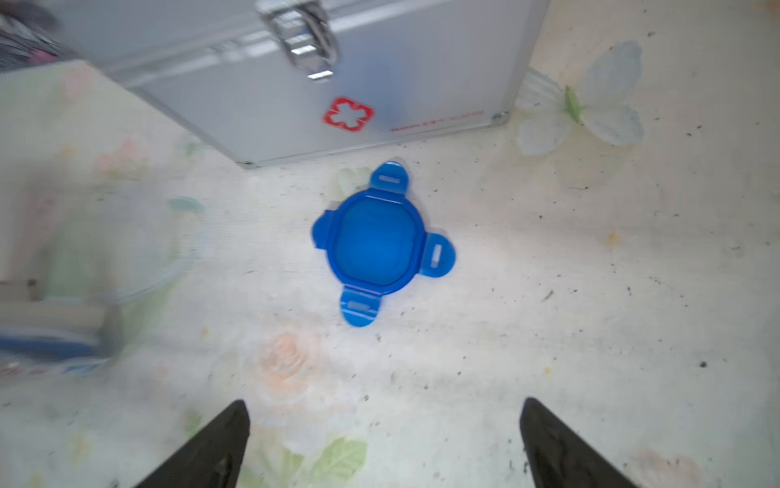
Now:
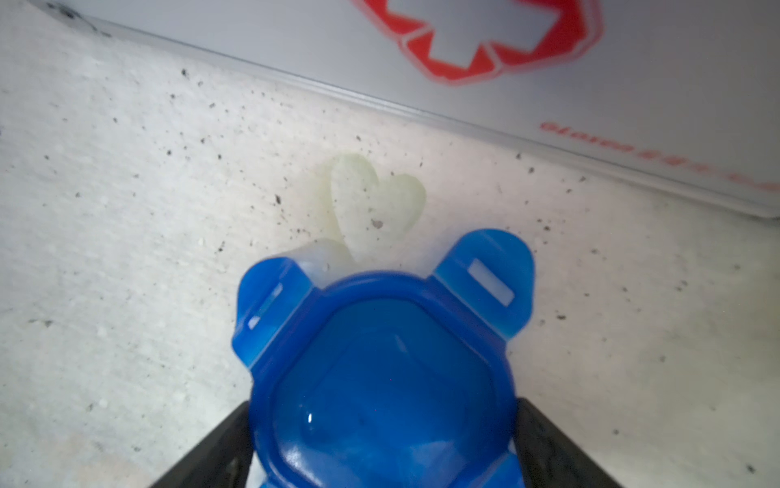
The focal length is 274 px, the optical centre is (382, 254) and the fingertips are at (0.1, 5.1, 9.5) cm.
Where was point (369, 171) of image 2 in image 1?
[349, 171]
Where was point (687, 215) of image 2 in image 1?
[468, 135]
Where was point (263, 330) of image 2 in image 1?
[323, 234]
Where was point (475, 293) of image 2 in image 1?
[385, 184]
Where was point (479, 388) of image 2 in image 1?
[403, 216]
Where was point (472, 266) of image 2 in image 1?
[380, 177]
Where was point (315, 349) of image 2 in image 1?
[345, 227]
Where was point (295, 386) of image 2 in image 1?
[339, 244]
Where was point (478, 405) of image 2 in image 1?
[404, 222]
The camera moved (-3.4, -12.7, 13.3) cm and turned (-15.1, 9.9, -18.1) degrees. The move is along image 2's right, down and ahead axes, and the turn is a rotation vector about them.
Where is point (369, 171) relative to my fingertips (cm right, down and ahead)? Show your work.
Match in image 1: (349, 171)
Lens distortion: small, but non-square pixels can throw off triangulation
Depth ≈ 10.0 cm
Right of the camera ≈ -0.5 cm
Down from the camera ≈ -2.8 cm
From the fingertips = (right, down, depth) − fingertips = (-0.5, -2.8, 10.0) − (0.1, 5.1, 9.5) = (-0.6, -7.9, 0.5) cm
If I closed now, would that point be between the fingertips? no
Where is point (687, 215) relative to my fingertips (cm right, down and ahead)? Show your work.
Match in image 1: (468, 135)
Lens distortion: small
Corrected for the turn = (468, 135) rotated by (15.1, -9.9, 18.1) degrees = (475, 77)
Disparity in x = 475 − 687 = -212 px
Pixels from centre = 475 − 382 = 93 px
Depth = (focal length × move right − pixels from centre × move ahead) ÷ disparity = (274 × (-3.4) − 93 × 13.3) ÷ (-212) = (-931.6 − 1236.9) ÷ (-212) = -2168.5 ÷ (-212) = 10.2 cm
Right of the camera = (x − centre x) × depth ÷ focal length = (687 − 382) × 10.2 ÷ 274 = 11.4 cm
Down from the camera = (y − centre y) × depth ÷ focal length = (215 − 254) × 10.2 ÷ 274 = -1.5 cm
From the fingertips = (right, down, depth) − fingertips = (11.4, -1.5, 10.2) − (0.1, 5.1, 9.5) = (11.3, -6.6, 0.7) cm
If I closed now, would that point be between the fingertips? no
